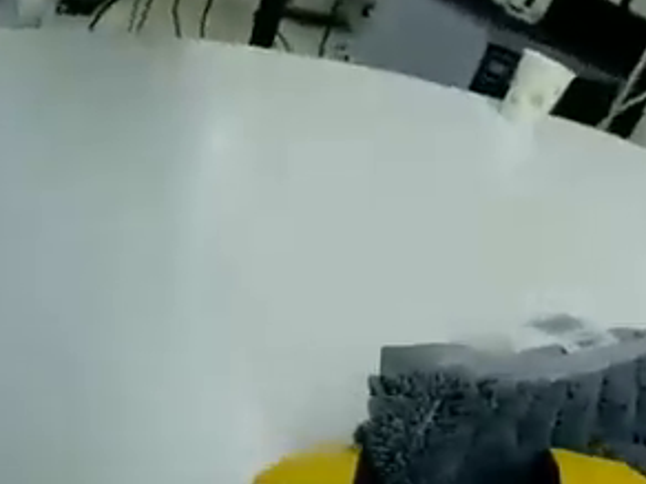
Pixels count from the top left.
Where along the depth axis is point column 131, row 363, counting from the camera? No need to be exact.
I'd estimate 15 cm.
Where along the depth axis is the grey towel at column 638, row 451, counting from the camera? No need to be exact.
I'd estimate 10 cm.
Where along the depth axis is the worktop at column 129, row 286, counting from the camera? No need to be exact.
I'd estimate 18 cm.
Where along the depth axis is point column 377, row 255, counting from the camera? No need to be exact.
I'd estimate 24 cm.
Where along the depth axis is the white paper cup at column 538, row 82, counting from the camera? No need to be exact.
I'd estimate 48 cm.
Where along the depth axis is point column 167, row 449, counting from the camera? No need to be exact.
I'd estimate 13 cm.
